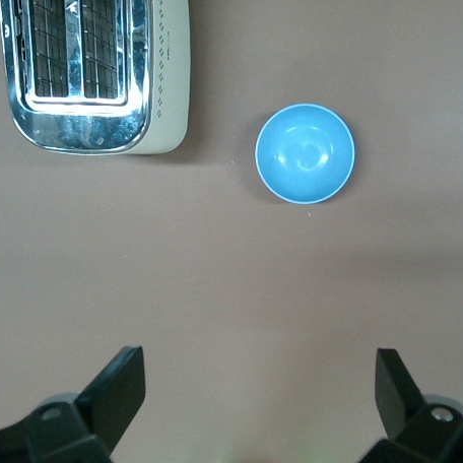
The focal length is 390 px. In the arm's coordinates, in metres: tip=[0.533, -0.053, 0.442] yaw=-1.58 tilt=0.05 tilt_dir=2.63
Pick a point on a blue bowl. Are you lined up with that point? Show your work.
Blue bowl: pixel (305, 153)
Spot straight below the gripper: (285, 225)
Offset right in the picture ≈ 0.031 m
Offset up in the picture ≈ 0.107 m
Picture right, in the arm's axes = (cos(yaw), sin(yaw)) = (cos(-1.58), sin(-1.58)) = (-0.009, -1.000)
Picture up, in the arm's axes = (-sin(yaw), cos(yaw)) = (1.000, -0.009)
Move = offset right · picture right + offset up · picture up = 0.031 · (-0.009, -1.000) + 0.107 · (1.000, -0.009) = (0.107, -0.032) m
Goal = tip + move = (0.533, -0.053) + (0.107, -0.032) = (0.640, -0.085) m
Length of the move = √(0.107² + (-0.032)²) = 0.112 m
Lined up (within 0.02 m)? 0.112 ≥ 0.02, so no
